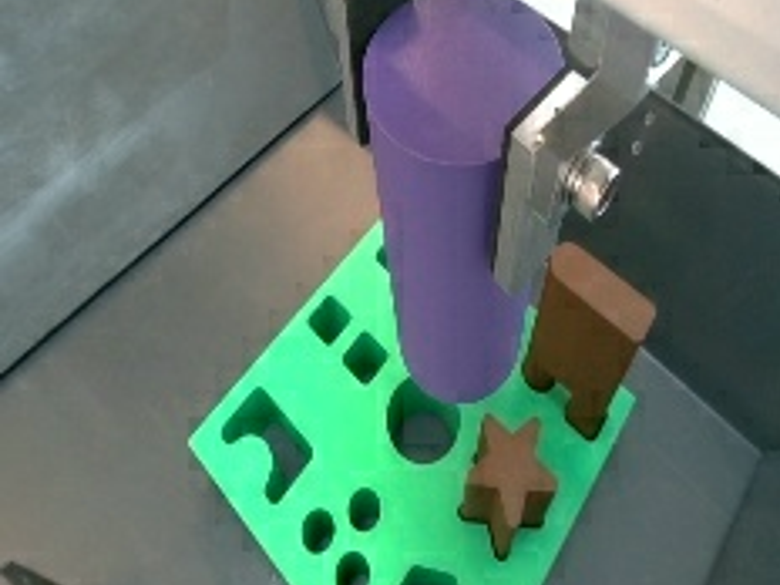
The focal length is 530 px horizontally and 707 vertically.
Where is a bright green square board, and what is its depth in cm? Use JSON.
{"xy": [331, 388], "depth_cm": 38.6}
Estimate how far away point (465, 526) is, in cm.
34.3
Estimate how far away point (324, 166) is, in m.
0.548
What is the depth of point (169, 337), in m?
0.461
